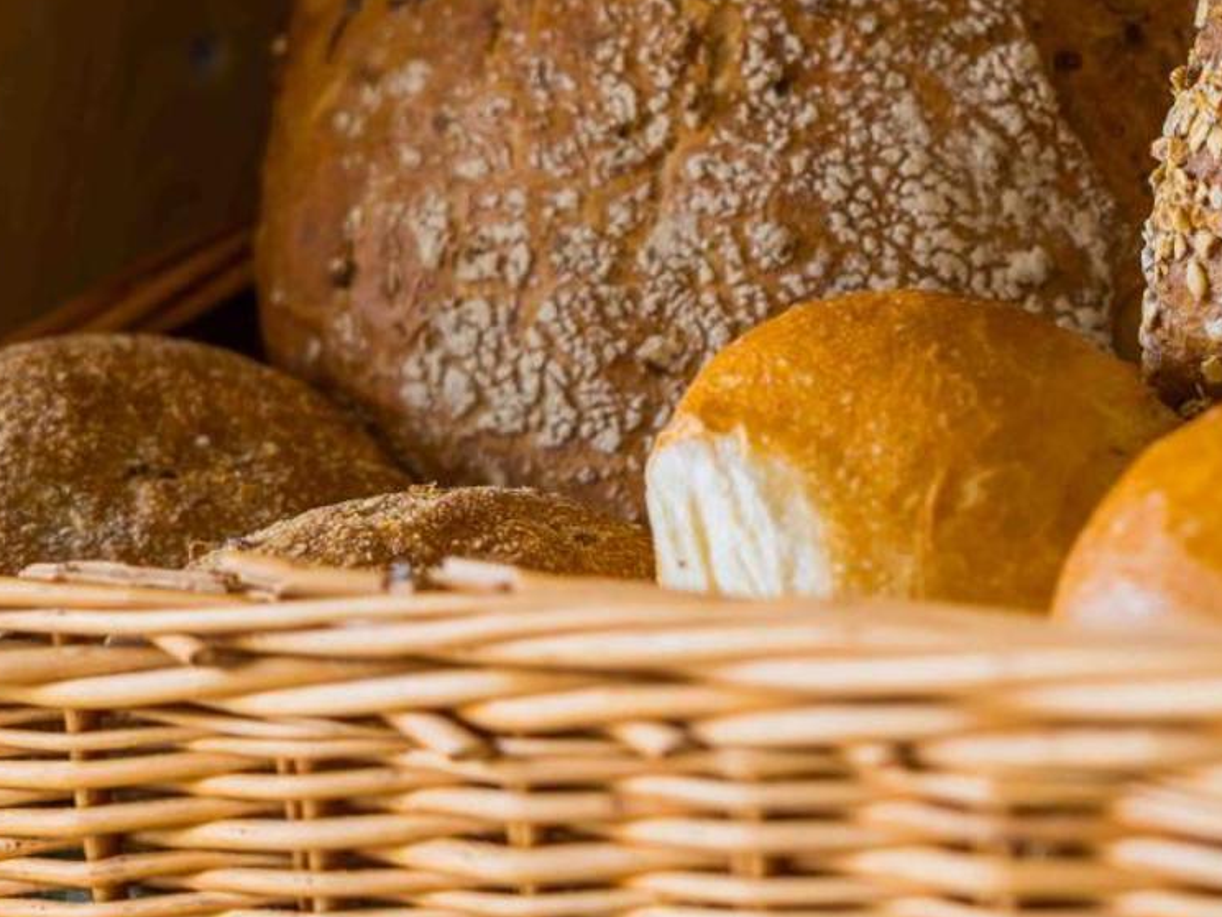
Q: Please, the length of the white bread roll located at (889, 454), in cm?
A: 9.0
